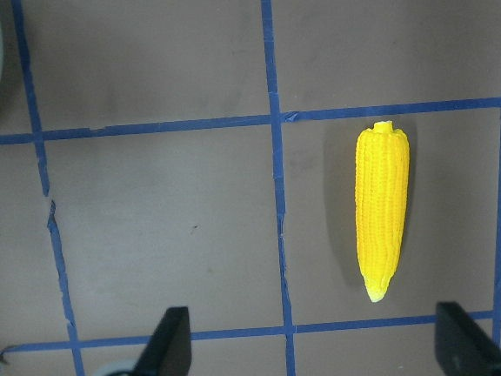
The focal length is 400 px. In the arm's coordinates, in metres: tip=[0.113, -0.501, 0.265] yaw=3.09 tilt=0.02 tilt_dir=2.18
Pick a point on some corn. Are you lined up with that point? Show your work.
Corn: at (384, 147)
Spot straight below the gripper: (289, 191)
Gap right in the image ~ 0.088 m
Gap up in the image ~ 0.049 m
Image right, in the arm's axes = (cos(yaw), sin(yaw)) = (cos(3.09), sin(3.09)) = (-0.999, 0.052)
Image up, in the arm's axes = (-sin(yaw), cos(yaw)) = (-0.052, -0.999)
Move = gap right * image right + gap up * image up = 0.088 * (-0.999, 0.052) + 0.049 * (-0.052, -0.999) = (-0.090, -0.044) m
Goal = tip + move = (0.113, -0.501) + (-0.090, -0.044) = (0.023, -0.545) m
Length of the move = sqrt((-0.090)**2 + (-0.044)**2) = 0.100 m
Lined up (within 0.02 m)? 0.100 >= 0.02, so no
